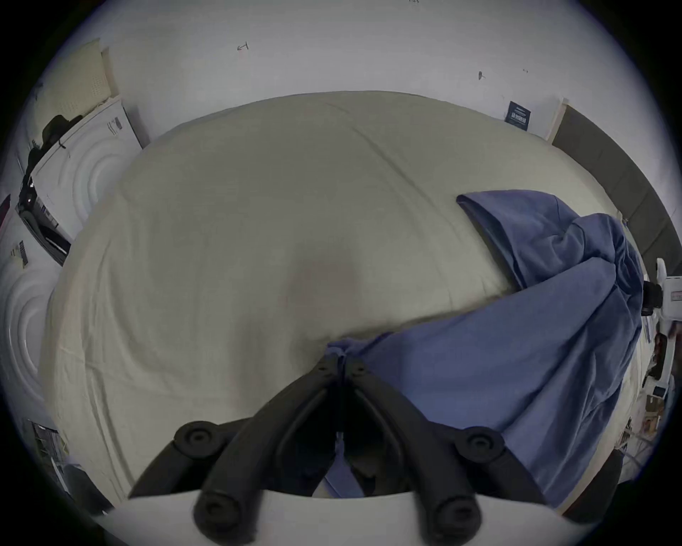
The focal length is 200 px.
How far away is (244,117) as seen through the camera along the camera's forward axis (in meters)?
0.38

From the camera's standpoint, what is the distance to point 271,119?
1.105 feet

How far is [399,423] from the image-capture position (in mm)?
54
